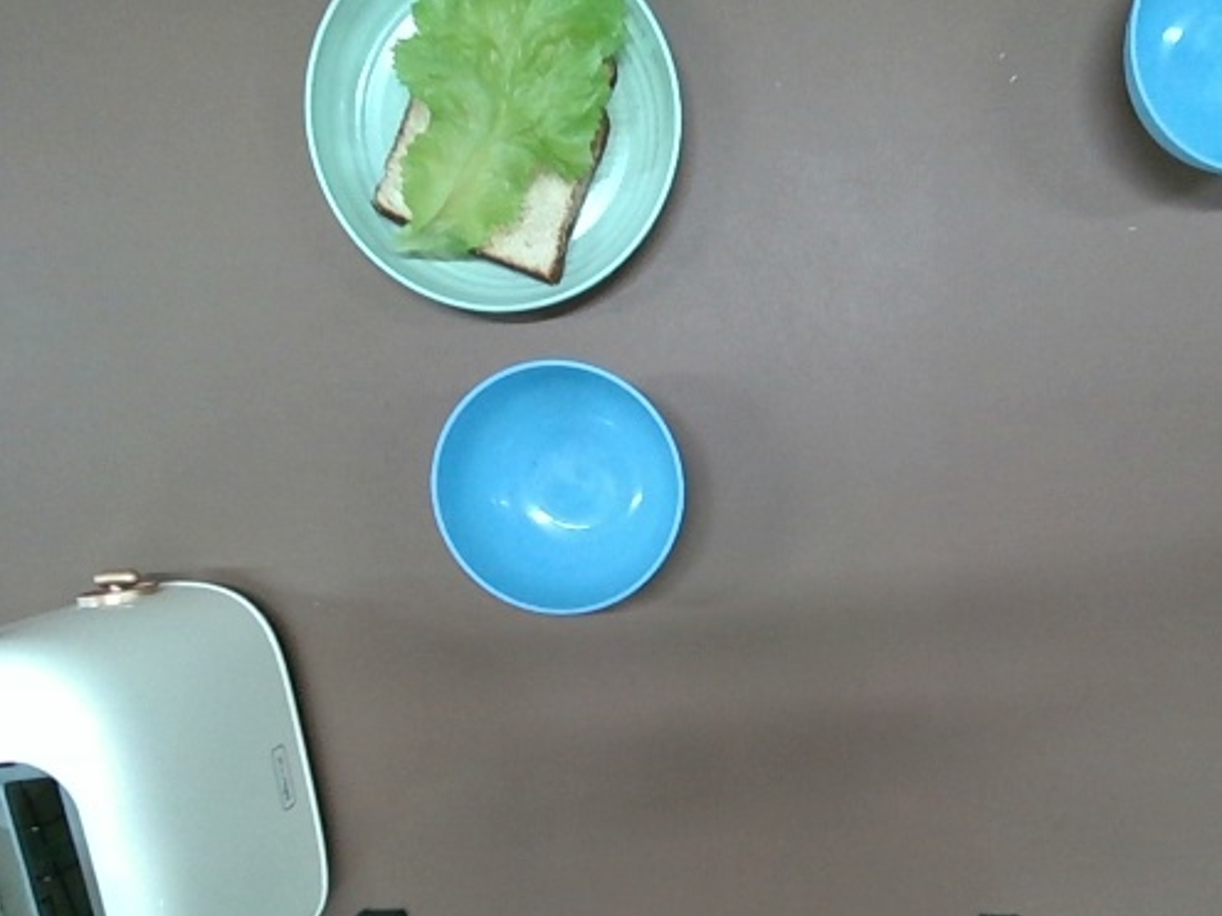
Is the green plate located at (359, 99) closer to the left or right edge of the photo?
Left.

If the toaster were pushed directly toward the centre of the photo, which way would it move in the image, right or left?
Right.

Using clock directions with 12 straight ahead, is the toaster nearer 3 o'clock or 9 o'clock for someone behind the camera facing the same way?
9 o'clock.

